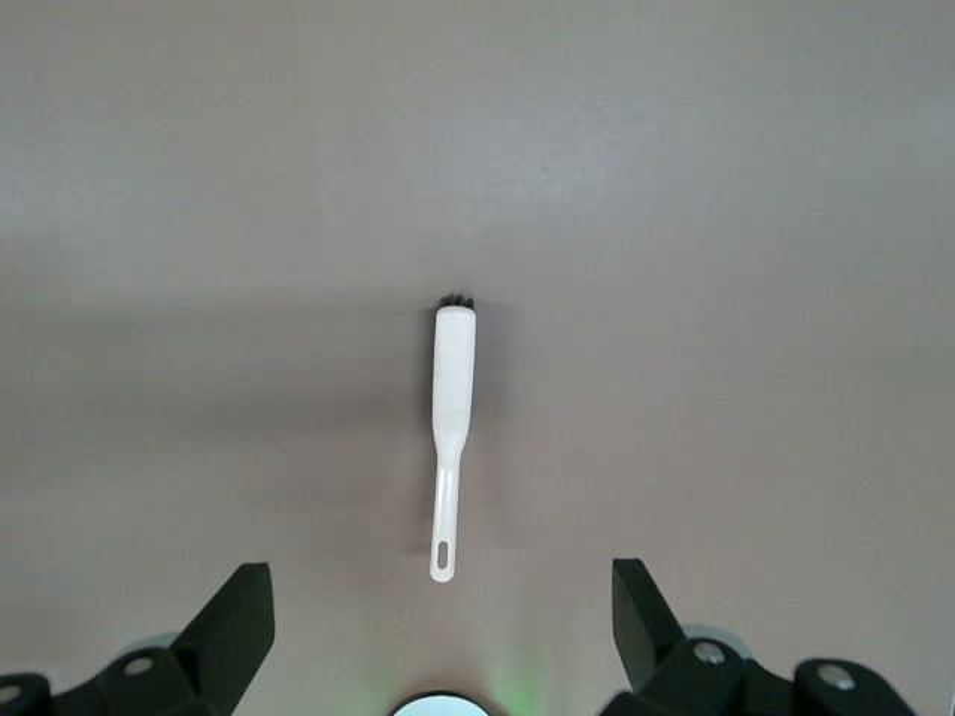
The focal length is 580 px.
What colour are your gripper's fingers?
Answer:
Black
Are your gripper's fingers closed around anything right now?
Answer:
No, nothing is held between my gripper's fingers.
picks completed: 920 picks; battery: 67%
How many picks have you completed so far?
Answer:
I have completed 920 picks.
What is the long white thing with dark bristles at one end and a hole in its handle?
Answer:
A small brush
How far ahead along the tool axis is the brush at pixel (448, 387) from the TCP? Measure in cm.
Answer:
41.0 cm
